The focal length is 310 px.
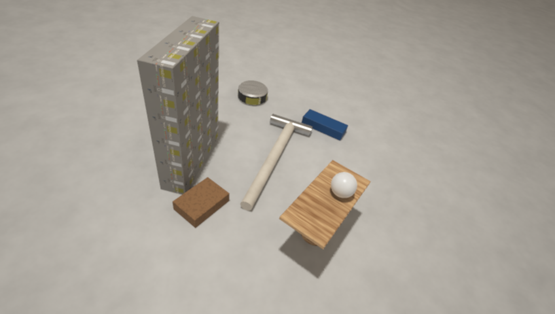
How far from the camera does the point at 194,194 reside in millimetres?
588

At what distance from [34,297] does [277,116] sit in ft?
1.935

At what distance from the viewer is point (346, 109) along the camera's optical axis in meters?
0.925

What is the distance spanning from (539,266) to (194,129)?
0.722 meters

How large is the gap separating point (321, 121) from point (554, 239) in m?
0.572

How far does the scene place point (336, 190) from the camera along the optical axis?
1.638ft

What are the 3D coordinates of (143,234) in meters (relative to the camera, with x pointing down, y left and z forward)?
(0.136, 0.235, 0.542)

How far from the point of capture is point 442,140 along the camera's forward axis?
876 millimetres

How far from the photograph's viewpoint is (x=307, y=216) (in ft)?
1.586

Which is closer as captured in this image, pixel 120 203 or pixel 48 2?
pixel 120 203

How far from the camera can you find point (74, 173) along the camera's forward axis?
61.7 cm

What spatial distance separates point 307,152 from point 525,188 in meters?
0.557

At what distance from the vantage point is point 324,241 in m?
0.454

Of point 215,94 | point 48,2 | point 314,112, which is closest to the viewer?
point 215,94

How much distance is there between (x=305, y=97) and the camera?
944 mm

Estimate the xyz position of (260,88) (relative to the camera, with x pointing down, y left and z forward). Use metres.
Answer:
(-0.194, 0.049, 0.877)

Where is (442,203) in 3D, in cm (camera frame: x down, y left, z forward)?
(10.4, -37.3, 69.9)

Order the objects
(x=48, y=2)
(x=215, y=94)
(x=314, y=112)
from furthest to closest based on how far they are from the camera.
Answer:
(x=48, y=2)
(x=314, y=112)
(x=215, y=94)

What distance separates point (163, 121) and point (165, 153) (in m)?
0.072

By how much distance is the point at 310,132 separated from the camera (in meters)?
0.798

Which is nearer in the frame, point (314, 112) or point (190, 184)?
point (190, 184)

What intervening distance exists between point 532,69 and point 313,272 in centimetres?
148.2
